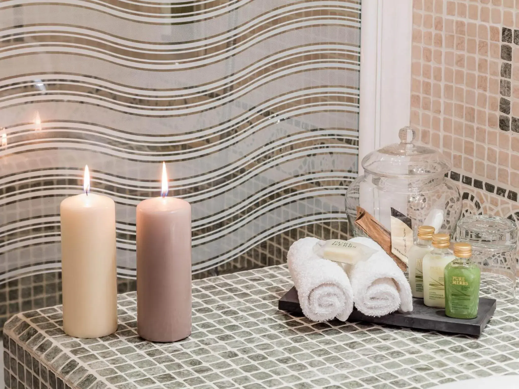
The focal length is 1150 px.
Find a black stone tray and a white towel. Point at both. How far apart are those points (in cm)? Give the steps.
Black stone tray: at (413, 317), depth: about 152.1 cm
White towel: at (319, 283), depth: about 149.5 cm
Gap across the image: about 13.3 cm
Depth gap = 152.1 - 149.5 = 2.6 cm
Straight-line distance = sqrt(gap across the image^2 + depth gap^2) = sqrt(13.3^2 + 2.6^2) = 13.6 cm
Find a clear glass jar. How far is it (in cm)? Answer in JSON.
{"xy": [406, 187], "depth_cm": 170.1}
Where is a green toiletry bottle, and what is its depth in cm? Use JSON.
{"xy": [462, 284], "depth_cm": 149.2}
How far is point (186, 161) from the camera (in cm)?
172.6
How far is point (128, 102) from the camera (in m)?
1.67
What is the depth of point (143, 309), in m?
1.49
